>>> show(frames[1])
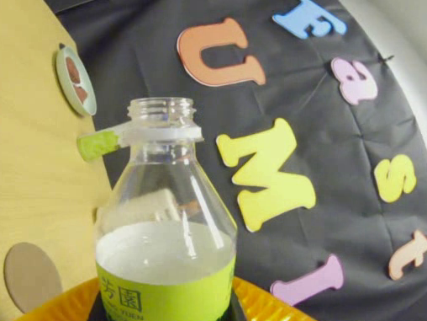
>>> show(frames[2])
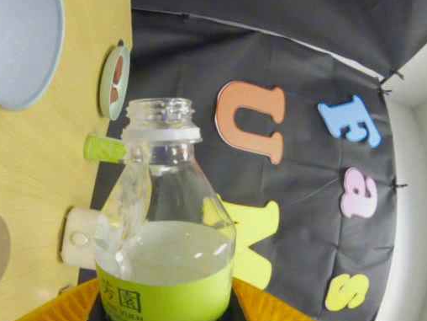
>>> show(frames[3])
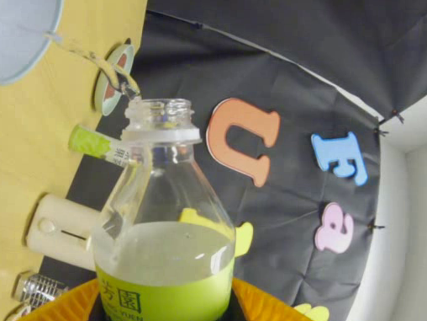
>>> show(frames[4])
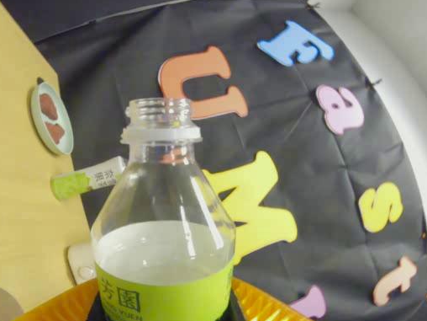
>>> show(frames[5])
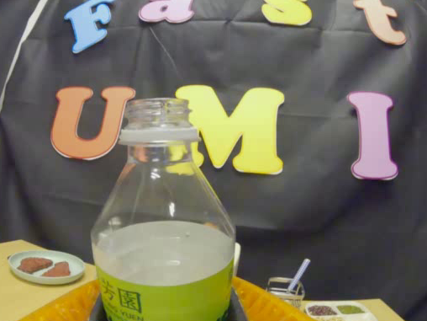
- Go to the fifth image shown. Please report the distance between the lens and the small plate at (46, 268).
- Around 21.7 in.
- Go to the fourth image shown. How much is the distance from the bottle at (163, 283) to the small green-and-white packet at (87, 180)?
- Around 20.9 in.
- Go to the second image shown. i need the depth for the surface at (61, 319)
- Around 3.0 in.
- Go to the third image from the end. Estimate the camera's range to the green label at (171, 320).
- Around 3.4 in.
